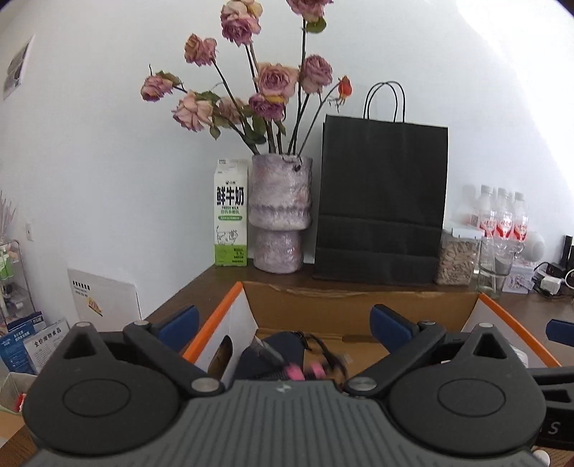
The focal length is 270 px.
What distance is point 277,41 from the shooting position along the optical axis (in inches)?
21.00

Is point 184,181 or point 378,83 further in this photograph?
point 184,181

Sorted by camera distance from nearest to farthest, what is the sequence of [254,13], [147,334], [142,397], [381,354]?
[142,397], [147,334], [381,354], [254,13]

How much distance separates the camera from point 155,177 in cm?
67.4

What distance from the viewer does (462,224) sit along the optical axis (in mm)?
543

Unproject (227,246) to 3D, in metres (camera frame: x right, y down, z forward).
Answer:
(-0.123, 0.015, 0.574)

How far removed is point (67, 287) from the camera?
34.35 inches

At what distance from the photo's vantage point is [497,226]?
1.622ft

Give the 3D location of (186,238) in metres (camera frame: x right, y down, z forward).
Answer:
(-0.269, -0.005, 0.698)

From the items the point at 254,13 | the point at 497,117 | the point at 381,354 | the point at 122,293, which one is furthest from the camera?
the point at 122,293

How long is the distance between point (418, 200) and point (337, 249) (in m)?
0.186

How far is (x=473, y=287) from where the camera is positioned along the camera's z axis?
47.3 centimetres

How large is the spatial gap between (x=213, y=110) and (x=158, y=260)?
1.597ft

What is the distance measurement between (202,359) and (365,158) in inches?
17.31

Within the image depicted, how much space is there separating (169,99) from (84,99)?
41.9 centimetres

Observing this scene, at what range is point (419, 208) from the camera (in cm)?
46.6

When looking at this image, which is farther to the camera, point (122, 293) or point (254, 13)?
point (122, 293)

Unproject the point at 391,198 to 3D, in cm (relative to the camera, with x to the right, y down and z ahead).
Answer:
(20.4, -7.9, 47.9)

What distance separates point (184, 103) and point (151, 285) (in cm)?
58.4

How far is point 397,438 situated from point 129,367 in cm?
6.7

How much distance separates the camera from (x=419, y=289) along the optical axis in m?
0.484

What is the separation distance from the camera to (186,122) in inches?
15.69

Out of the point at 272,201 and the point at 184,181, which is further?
the point at 184,181
